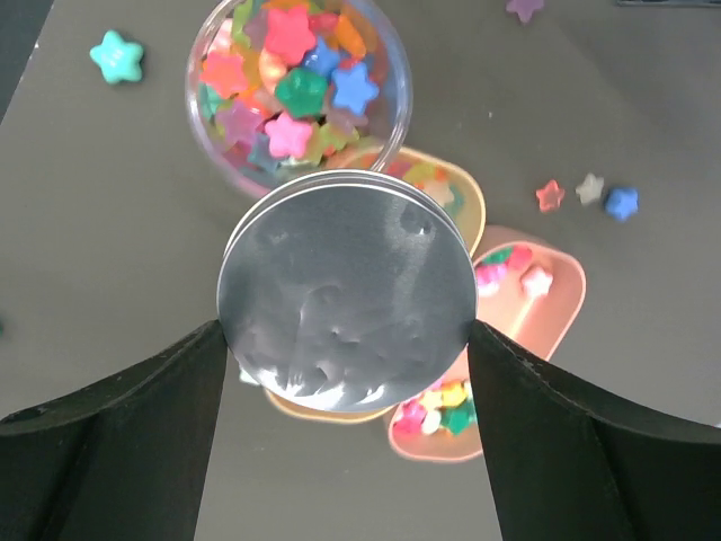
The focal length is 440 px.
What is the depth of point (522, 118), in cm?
28.6
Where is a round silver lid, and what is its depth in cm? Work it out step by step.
Location: (348, 289)
Edge pixels: (216, 293), (475, 293)
Span in pixels = 475 - 216 = 259 px
Real span ≈ 8.3 cm
Distance from the camera = focal length × real span / span in pixels = 440 × 8.3 / 259 = 14.1 cm
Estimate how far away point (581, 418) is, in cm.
7.6
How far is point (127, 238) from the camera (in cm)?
26.6
